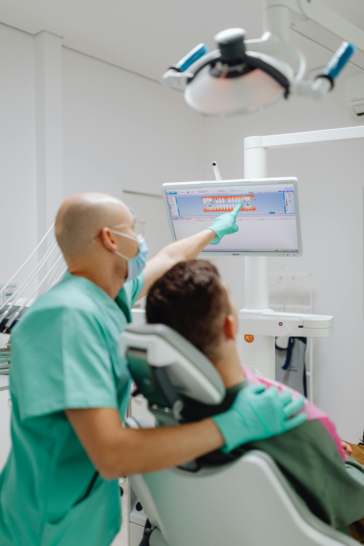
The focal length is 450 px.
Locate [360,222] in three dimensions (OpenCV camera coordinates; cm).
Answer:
(132, -37, 330)

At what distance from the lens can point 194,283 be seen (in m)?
0.91

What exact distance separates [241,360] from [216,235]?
73 cm

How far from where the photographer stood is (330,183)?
3443 mm

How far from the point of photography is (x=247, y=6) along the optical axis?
2635 mm

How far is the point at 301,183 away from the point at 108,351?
117 inches

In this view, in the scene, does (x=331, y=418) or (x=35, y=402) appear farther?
(x=331, y=418)

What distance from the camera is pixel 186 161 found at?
13.5 feet

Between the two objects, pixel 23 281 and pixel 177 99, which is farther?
pixel 177 99

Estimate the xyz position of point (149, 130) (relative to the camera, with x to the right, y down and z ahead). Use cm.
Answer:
(-27, -119, 373)

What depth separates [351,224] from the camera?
334 centimetres

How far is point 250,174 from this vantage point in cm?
204

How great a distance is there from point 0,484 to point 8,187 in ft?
6.87

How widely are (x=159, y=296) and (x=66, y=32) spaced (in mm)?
2601

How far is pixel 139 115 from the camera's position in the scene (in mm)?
3635

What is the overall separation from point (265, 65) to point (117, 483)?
1.01 m

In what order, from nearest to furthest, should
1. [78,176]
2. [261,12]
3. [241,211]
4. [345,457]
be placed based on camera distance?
[345,457] < [241,211] < [261,12] < [78,176]

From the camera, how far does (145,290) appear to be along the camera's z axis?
5.01ft

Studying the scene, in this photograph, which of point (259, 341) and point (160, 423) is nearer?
point (160, 423)

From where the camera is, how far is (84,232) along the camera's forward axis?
1.05 metres

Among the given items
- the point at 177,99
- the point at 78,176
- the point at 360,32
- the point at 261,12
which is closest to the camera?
the point at 360,32

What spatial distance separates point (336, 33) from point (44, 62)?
85.5 inches

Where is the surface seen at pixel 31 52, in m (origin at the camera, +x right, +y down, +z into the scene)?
(-0.98, -1.44, 2.91)
